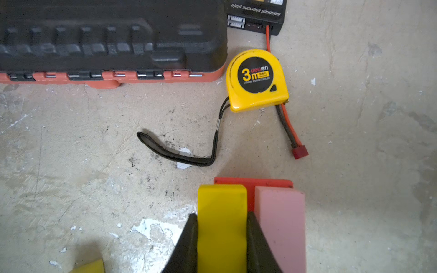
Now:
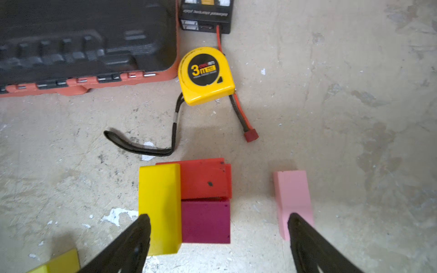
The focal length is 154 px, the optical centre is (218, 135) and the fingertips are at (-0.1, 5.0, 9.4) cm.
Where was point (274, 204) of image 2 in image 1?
[321, 230]
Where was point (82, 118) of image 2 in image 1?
[111, 115]
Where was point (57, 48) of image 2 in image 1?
[99, 37]
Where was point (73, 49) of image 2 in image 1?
[117, 40]
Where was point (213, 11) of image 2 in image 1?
[264, 9]
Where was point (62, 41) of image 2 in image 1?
[105, 29]
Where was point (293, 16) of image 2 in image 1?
[348, 22]
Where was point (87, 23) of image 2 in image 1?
[134, 10]
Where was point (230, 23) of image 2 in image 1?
[282, 24]
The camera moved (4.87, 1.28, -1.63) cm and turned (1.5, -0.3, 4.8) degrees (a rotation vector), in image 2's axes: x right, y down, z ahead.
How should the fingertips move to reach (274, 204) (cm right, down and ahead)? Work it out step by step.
In image 1: (321, 230)
Lens distortion: small
Corrected for the turn = (321, 230) rotated by (-1.5, 0.3, -4.8) degrees = (332, 227)
Disparity in x = 332 - 274 = 58 px
Pixels from centre = 332 - 218 = 114 px
Depth = (focal length * move right - pixels from centre * move ahead) / disparity = (154 * 4.87 - 114 * (-1.63)) / 58 = (749.98 - (-185.82)) / 58 = 935.8 / 58 = 16.1 cm
Right of the camera: about 5.9 cm
Down from the camera: about 6.8 cm
Offset = (right, down, depth) - fingertips = (5.9, 6.8, 16.1) - (-0.1, 5.0, 9.4) = (6.0, 1.8, 6.7) cm
If I closed now, would that point be between the fingertips? no
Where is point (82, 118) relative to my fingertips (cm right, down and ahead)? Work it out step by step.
In image 1: (111, 115)
Lens distortion: small
Corrected for the turn = (111, 115) rotated by (-1.5, 0.3, -4.8) degrees = (111, 128)
Disparity in x = 111 - 82 = 29 px
Pixels from centre = 111 - 218 = -107 px
Depth = (focal length * move right - pixels from centre * move ahead) / disparity = (154 * 4.87 - (-107) * (-1.63)) / 29 = (749.98 - 174.41) / 29 = 575.57 / 29 = 19.8 cm
Right of the camera: about -17.6 cm
Down from the camera: about -2.0 cm
Offset = (right, down, depth) - fingertips = (-17.6, -2.0, 19.8) - (-0.1, 5.0, 9.4) = (-17.5, -7.0, 10.4) cm
If I closed now, would that point be between the fingertips? no
